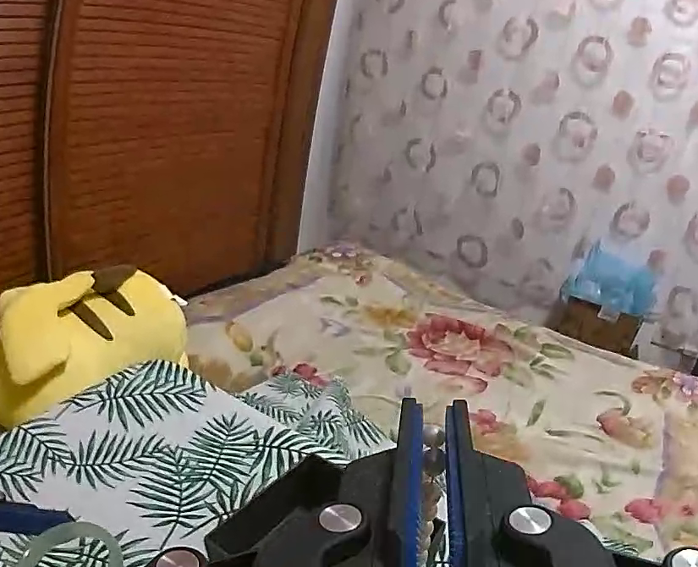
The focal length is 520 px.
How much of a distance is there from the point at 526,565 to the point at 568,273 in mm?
2172

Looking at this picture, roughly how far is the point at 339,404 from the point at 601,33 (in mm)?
1756

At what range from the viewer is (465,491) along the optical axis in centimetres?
8.5

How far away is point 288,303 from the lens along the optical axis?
51.77 inches

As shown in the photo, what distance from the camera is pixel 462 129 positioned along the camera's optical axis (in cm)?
211.9

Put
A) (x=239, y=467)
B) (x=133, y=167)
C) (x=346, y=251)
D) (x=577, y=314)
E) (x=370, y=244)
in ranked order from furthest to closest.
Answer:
(x=370, y=244) > (x=577, y=314) > (x=346, y=251) > (x=133, y=167) > (x=239, y=467)

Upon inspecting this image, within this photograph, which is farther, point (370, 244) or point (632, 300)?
point (370, 244)

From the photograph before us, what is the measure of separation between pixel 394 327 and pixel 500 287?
1.019 metres

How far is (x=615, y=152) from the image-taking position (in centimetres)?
182.2

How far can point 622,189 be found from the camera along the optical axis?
1.848 meters

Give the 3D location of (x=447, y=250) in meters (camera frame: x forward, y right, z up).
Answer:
(2.303, 0.437, 0.146)

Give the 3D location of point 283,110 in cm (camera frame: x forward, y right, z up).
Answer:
(143.9, -20.0, 49.3)

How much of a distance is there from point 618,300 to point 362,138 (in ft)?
4.426

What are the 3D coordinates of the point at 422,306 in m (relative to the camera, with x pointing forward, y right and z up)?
(1.471, 0.208, -0.066)

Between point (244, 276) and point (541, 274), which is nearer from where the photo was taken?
point (244, 276)

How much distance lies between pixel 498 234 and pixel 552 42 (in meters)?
0.854

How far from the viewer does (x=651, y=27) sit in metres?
1.598

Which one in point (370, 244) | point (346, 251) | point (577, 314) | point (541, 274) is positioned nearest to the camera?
point (346, 251)

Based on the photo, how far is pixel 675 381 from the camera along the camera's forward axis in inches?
47.27

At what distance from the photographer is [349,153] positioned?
2.432 m

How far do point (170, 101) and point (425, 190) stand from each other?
1.410m

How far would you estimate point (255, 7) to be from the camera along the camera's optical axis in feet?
3.910
